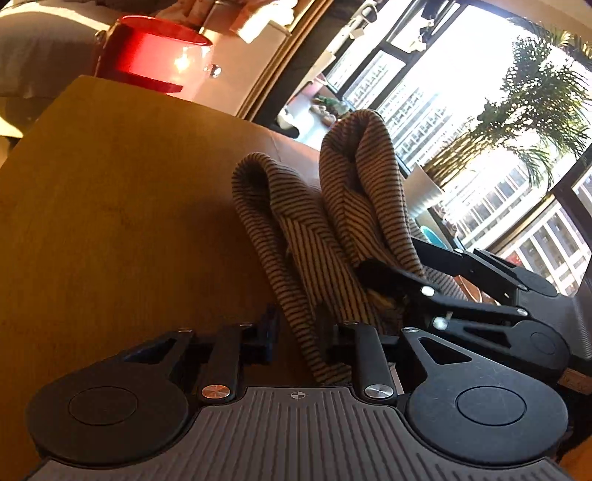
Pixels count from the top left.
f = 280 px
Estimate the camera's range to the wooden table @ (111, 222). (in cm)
14.2 centimeters
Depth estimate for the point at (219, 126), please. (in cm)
28.8 centimeters
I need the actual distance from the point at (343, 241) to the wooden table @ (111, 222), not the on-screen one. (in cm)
14.6 centimeters
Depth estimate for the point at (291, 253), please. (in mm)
174 millimeters
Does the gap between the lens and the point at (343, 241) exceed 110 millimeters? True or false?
true
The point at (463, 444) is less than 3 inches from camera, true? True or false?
true
